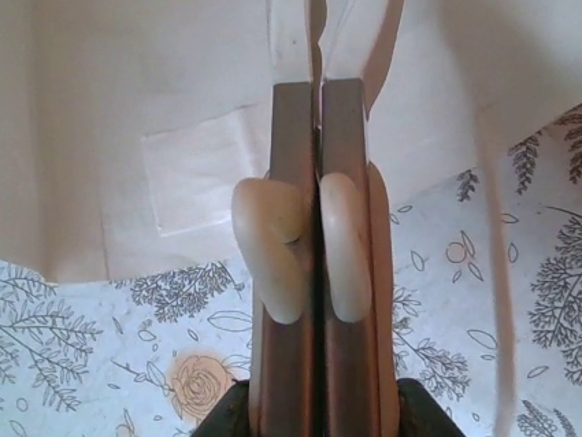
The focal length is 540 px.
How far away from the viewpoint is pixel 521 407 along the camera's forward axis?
0.180m

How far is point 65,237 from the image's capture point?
233mm

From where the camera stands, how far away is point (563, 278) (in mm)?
179

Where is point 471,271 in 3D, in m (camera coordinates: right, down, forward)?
(0.065, 0.019, 0.189)

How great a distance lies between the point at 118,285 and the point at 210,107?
0.087 meters

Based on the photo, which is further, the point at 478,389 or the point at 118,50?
the point at 118,50

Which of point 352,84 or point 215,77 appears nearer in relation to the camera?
point 352,84

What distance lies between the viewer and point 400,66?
0.641 ft

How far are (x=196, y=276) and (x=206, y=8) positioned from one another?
0.111 m

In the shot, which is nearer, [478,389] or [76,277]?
[478,389]

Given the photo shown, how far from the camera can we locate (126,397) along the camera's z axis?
0.231 meters

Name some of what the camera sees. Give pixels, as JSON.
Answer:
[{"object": "string handle", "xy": [504, 308]}]

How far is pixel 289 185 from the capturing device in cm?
8.7

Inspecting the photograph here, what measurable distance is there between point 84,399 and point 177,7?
17.5cm

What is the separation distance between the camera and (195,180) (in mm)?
223

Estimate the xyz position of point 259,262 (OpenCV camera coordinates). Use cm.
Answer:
(-0.5, 0.7, 8.0)

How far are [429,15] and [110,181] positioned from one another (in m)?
0.145

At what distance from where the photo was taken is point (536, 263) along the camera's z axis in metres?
0.182
